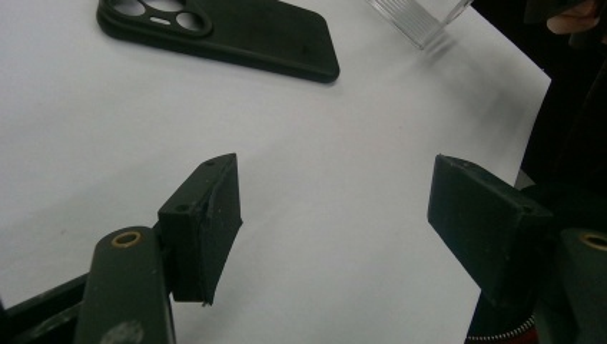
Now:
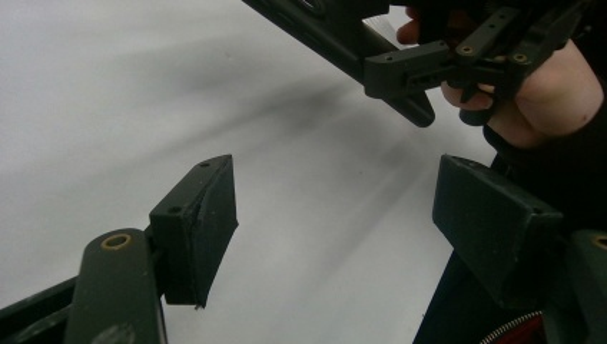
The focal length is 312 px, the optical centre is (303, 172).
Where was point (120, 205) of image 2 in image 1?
[179, 161]
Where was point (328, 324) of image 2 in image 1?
[391, 269]
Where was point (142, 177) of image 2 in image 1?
[195, 136]
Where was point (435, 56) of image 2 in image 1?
moved
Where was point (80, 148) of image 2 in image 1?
[138, 113]
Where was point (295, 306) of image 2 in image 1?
[355, 251]
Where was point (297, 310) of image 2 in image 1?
[357, 255]
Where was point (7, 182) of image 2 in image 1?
[82, 143]
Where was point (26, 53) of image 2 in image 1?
[84, 38]
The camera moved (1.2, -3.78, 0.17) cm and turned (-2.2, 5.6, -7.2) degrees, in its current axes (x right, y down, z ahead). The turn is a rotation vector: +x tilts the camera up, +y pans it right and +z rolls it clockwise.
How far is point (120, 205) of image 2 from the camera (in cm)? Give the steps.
Same point in image 1: (179, 161)
Lens distortion: small
Corrected for the turn = (179, 161) rotated by (2.2, -5.6, 7.2) degrees = (145, 130)
Shift in y = 130 - 205 = -75 px
Pixels from centre = 130 - 172 = -42 px
Depth = (focal length * move down - pixels from centre * move ahead) / shift = (312 * (-3.78) - (-42) * 0.17) / (-75) = (-1179.36 - (-7.14)) / (-75) = -1172.22 / (-75) = 15.6 cm
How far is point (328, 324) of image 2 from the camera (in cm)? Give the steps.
Same point in image 1: (391, 269)
Lens distortion: small
Corrected for the turn = (391, 269) rotated by (2.2, -5.6, 7.2) degrees = (347, 262)
Shift in y = 262 - 324 = -62 px
Pixels from centre = 262 - 172 = 90 px
Depth = (focal length * move down - pixels from centre * move ahead) / shift = (312 * (-3.78) - 90 * 0.17) / (-62) = (-1179.36 - 15.3) / (-62) = -1194.66 / (-62) = 19.3 cm
